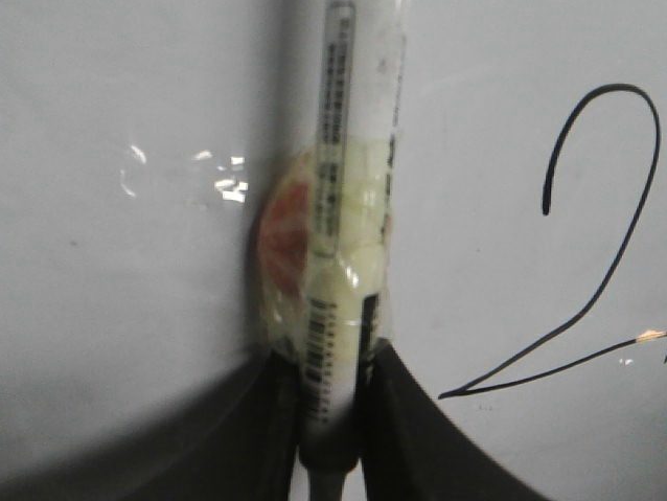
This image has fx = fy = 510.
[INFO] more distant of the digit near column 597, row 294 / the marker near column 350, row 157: the digit
